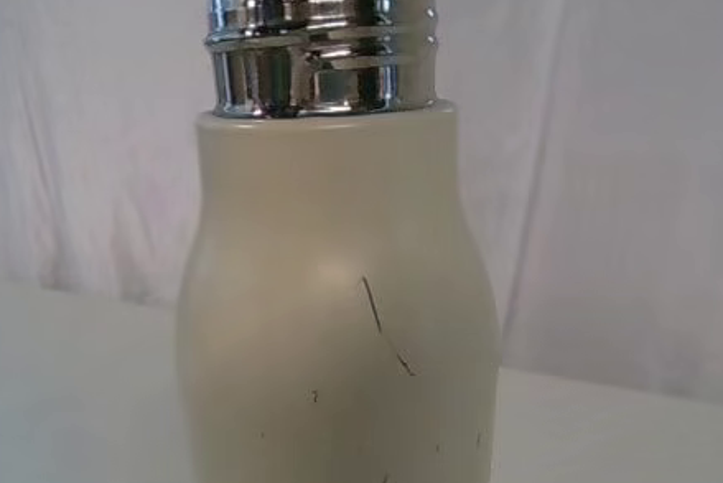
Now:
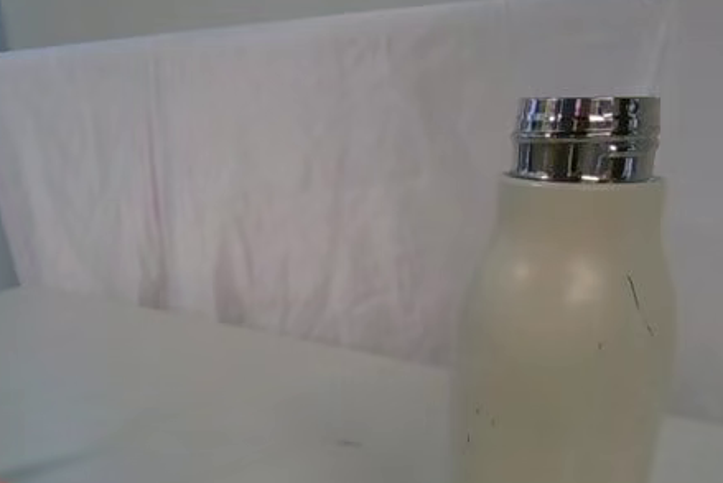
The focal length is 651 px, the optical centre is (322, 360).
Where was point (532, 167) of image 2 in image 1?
[237, 95]
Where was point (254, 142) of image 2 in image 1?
[133, 90]
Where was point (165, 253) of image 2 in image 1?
[56, 223]
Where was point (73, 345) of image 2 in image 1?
out of view
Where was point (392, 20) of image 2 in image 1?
out of view
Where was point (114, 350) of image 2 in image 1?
out of view
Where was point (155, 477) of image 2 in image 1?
out of view
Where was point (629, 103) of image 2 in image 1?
out of view
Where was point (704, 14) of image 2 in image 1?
out of view
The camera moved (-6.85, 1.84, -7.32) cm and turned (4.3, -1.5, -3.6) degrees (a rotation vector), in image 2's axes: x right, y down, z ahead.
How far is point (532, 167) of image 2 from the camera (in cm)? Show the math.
Same point in image 1: (237, 95)
Lens distortion: small
Without the rotation = (237, 95) rotated by (-4.3, 1.5, 3.6) degrees = (271, 147)
Disparity in x = 271 - 532 = -261 px
Pixels from centre = 271 - 322 = -51 px
Depth = (focal length * move right - pixels from centre * move ahead) / disparity = (651 * (-6.85) - (-51) * (-7.32)) / (-261) = (-4459.35 - 373.32) / (-261) = -4832.67 / (-261) = 18.5 cm
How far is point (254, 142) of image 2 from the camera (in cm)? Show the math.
Same point in image 1: (133, 90)
Lens distortion: small
Without the rotation = (133, 90) rotated by (-4.3, 1.5, 3.6) degrees = (172, 137)
Disparity in x = 172 - 254 = -82 px
Pixels from centre = 172 - 322 = -150 px
Depth = (focal length * move right - pixels from centre * move ahead) / disparity = (651 * (-6.85) - (-150) * (-7.32)) / (-82) = (-4459.35 - 1098) / (-82) = -5557.35 / (-82) = 67.8 cm
